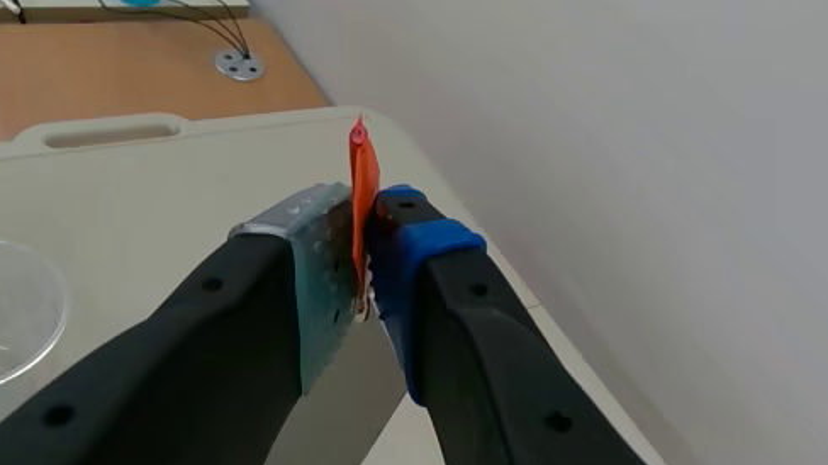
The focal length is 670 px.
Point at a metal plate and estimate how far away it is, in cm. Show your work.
Pixel: (240, 68)
Edge pixels: (214, 58), (263, 74)
Span in pixels = sqrt((263 - 214)^2 + (74 - 58)^2) = 52 px
True span: about 7.5 cm
Distance from the camera = focal length * true span / span in pixels = 670 * 7.5 / 52 = 96.6 cm
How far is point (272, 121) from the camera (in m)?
0.611
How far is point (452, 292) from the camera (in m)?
0.090
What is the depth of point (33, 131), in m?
0.511
